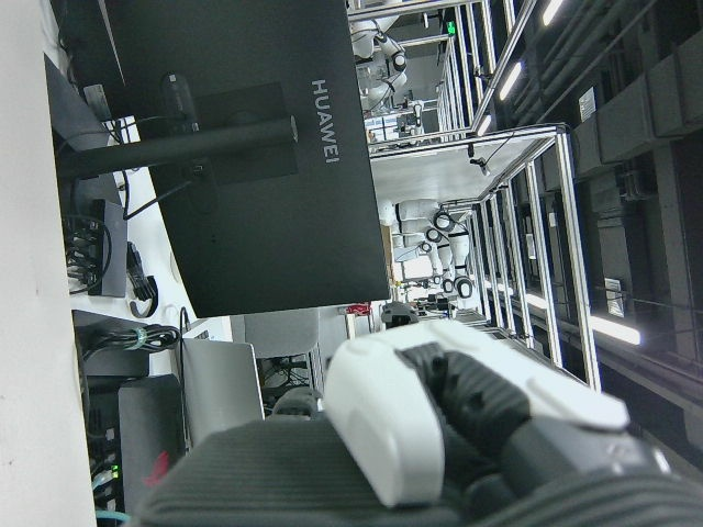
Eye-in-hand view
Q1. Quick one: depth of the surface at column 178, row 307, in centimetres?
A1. 99.5 centimetres

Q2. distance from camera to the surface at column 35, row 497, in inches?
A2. 18.5 inches

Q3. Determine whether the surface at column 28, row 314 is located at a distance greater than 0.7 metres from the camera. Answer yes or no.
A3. no

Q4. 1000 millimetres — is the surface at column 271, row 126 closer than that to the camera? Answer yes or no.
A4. yes

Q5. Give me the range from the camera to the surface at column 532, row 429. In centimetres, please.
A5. 8.4 centimetres

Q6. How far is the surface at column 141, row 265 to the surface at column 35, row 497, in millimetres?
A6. 431 millimetres

